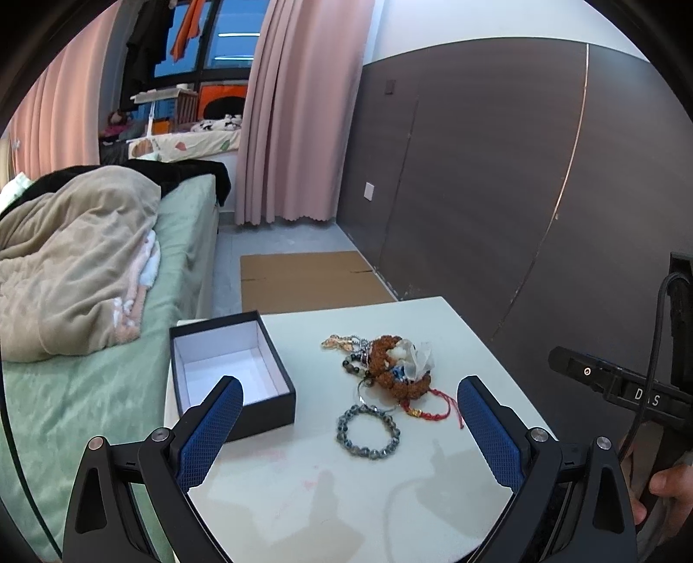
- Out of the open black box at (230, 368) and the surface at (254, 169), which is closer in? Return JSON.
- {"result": "open black box at (230, 368)"}
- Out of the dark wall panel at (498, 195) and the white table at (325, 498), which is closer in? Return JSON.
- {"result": "white table"}
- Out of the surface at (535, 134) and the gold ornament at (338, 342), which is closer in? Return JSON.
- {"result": "gold ornament at (338, 342)"}
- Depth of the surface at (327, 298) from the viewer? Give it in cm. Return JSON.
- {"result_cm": 115.4}
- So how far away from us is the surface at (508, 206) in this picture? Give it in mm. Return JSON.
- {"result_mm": 628}
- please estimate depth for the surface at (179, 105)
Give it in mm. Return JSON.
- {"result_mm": 1416}
